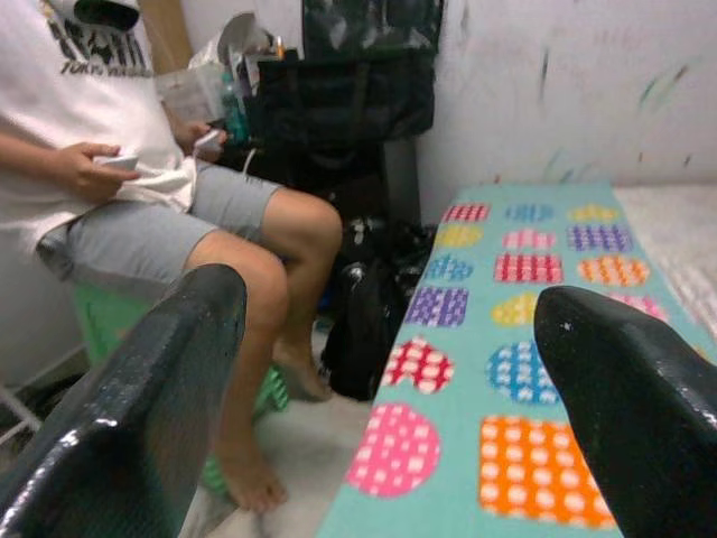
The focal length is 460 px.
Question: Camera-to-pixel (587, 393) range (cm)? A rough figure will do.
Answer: Roughly 8 cm from the viewpoint.

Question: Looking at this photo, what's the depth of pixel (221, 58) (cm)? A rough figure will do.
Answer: I'd say 135 cm.

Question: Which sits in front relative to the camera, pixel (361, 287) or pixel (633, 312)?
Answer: Pixel (633, 312) is nearer the lens.

